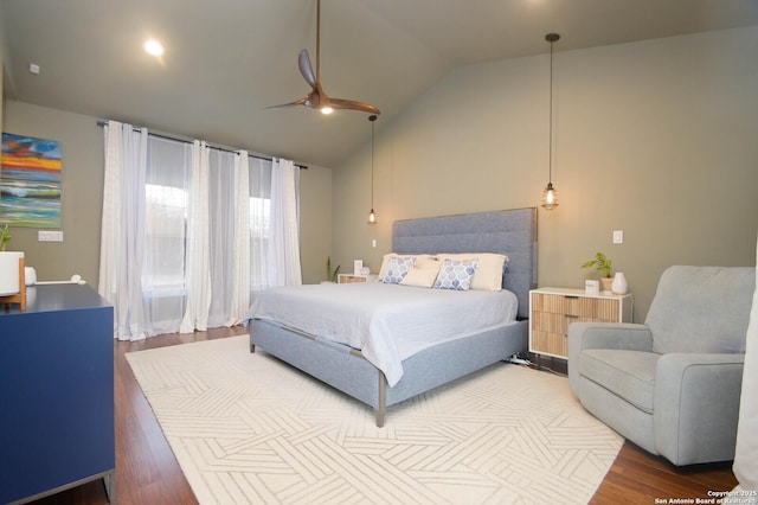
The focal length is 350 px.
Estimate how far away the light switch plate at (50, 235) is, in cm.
390.6
